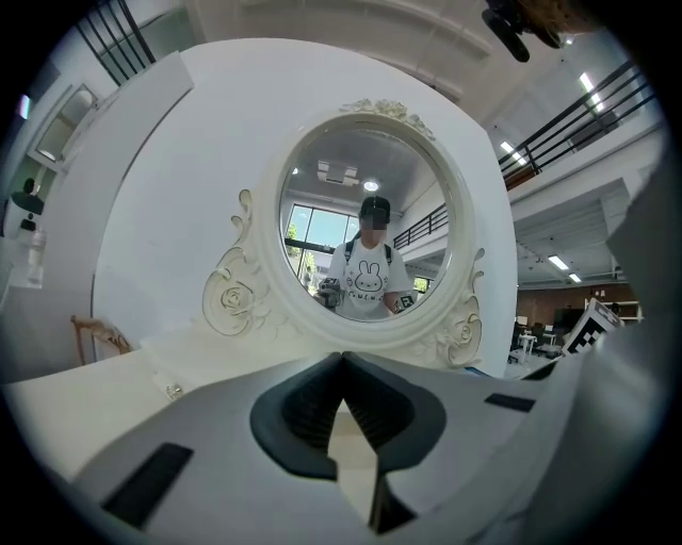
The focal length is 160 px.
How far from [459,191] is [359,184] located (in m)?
0.278

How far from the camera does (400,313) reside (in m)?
0.325

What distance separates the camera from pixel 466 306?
0.323 meters

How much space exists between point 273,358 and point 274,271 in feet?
0.552

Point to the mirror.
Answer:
[361,249]

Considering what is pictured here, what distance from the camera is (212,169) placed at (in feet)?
1.036

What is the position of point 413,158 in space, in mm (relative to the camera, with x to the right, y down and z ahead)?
(233, -345, 413)

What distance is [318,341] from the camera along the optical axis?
0.288 m

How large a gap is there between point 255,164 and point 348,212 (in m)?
0.254

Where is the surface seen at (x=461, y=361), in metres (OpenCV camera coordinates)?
(0.302, 0.227, 0.305)

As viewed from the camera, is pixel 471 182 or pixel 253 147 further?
pixel 471 182

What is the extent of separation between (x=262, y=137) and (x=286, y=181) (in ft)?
0.545

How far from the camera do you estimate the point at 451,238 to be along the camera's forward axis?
1.212ft

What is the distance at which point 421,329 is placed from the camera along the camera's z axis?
0.296 m

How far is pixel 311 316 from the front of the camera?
28.1 centimetres

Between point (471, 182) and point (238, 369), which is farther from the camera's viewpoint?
point (471, 182)

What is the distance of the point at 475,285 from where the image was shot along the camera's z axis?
333mm

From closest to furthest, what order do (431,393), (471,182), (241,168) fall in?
(431,393) → (241,168) → (471,182)
